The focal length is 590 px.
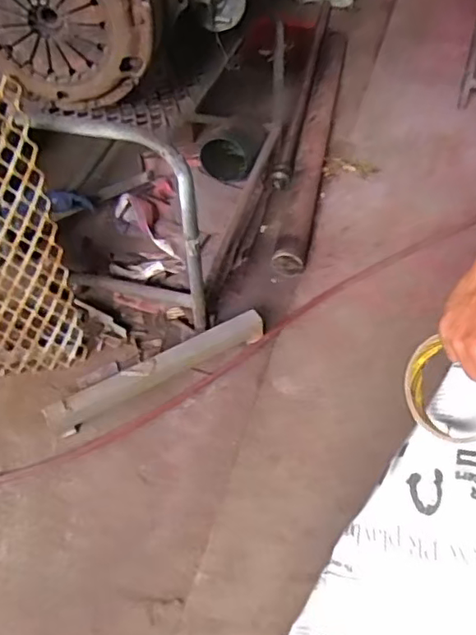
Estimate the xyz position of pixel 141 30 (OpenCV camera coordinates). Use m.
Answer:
(-0.137, -0.407, 0.793)

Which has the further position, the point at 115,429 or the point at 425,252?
the point at 425,252

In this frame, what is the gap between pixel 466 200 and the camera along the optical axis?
160.1 cm

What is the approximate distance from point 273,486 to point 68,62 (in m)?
0.788

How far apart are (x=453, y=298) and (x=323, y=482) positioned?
70.5cm

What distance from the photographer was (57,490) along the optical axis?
1.128 metres

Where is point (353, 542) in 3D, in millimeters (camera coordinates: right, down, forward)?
(98, 185, 530)

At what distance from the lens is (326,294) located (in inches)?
54.94

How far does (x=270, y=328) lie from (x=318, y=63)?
1.317 meters

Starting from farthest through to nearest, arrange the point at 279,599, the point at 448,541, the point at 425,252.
the point at 425,252
the point at 279,599
the point at 448,541

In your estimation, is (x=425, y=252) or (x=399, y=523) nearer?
(x=399, y=523)

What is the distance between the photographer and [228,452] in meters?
1.150

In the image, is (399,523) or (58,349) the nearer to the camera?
(399,523)

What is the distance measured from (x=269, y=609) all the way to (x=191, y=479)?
248 mm

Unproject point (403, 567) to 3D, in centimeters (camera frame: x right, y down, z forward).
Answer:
(13.1, 19.4, 50.1)

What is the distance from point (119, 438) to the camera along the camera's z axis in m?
1.187

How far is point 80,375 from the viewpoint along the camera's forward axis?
4.245ft

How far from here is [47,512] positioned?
110.8cm

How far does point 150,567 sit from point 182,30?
0.894m

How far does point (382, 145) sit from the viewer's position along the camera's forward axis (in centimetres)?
182.5

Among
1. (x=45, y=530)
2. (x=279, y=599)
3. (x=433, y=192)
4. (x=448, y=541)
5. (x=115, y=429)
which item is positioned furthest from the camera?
(x=433, y=192)

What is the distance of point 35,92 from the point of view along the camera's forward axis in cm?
88.3

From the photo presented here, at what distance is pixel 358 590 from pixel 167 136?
699mm
